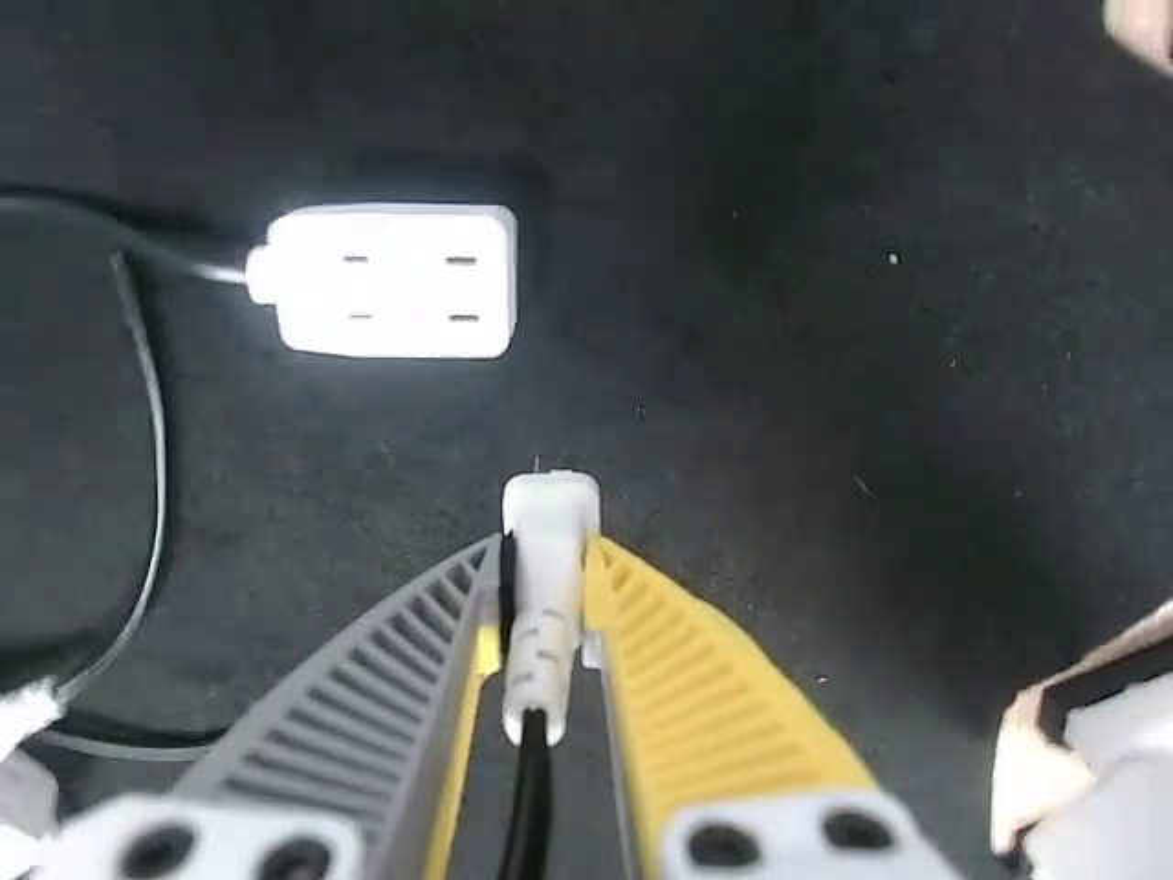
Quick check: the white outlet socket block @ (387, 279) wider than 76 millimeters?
Nope.
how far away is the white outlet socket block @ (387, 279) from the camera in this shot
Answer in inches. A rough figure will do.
~7 inches.
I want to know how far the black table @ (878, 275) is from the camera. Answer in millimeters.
~186 millimeters.
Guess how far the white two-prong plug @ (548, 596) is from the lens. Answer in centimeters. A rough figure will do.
~12 centimeters.
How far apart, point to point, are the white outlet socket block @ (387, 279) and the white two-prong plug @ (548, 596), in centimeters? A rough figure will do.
~8 centimeters.
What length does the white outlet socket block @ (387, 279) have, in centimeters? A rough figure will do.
~6 centimeters.
